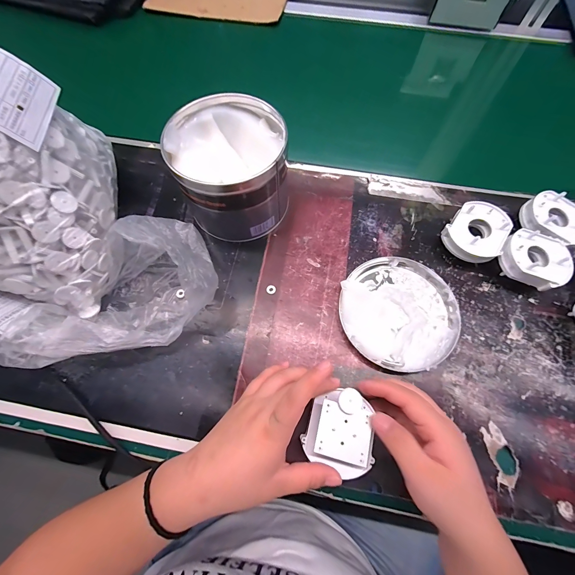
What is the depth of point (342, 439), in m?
0.223
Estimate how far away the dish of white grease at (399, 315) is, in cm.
30.6
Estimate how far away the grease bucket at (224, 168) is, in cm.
32.1
